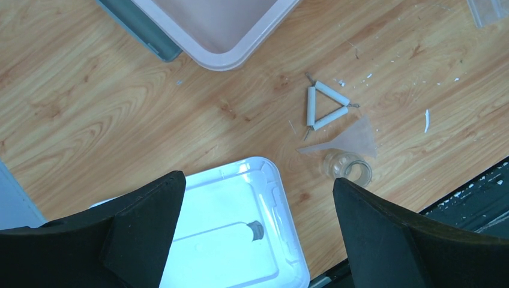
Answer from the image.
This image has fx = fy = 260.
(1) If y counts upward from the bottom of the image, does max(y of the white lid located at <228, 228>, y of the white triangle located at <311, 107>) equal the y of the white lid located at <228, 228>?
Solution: no
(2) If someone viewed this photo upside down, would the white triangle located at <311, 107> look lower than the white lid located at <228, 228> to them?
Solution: yes
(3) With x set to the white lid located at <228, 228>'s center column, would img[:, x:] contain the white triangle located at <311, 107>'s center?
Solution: yes
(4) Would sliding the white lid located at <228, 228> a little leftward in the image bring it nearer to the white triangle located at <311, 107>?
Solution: no
